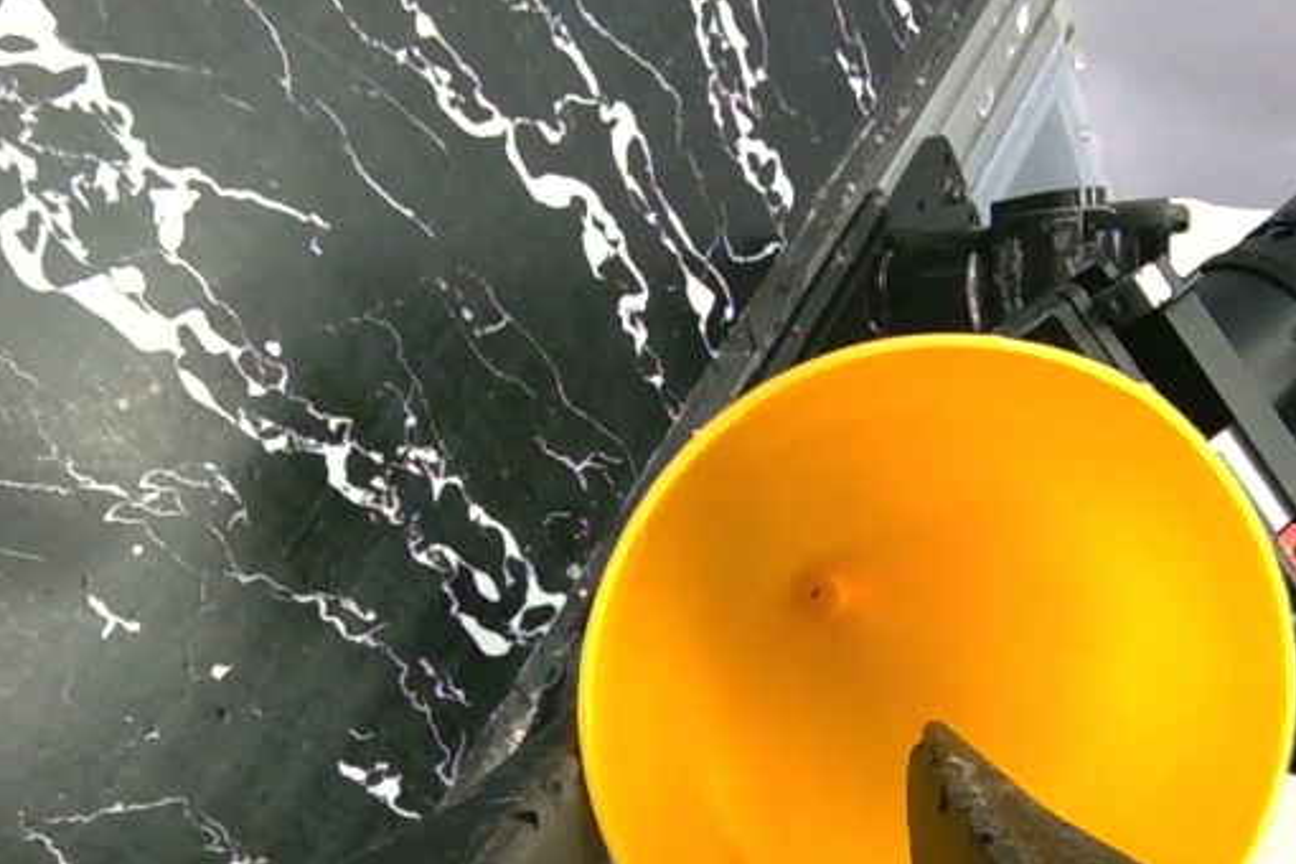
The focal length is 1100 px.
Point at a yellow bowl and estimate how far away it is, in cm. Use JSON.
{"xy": [951, 542], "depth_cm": 16.6}
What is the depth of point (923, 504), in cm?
16.0
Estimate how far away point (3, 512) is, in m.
0.278
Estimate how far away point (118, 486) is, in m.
0.299
